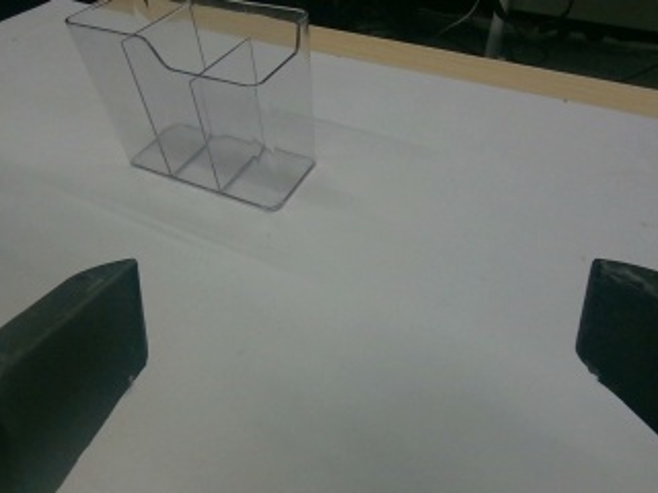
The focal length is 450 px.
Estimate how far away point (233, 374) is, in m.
0.209
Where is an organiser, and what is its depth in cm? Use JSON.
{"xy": [181, 107], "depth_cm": 25.1}
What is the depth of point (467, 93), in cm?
36.3
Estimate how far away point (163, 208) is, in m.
0.288
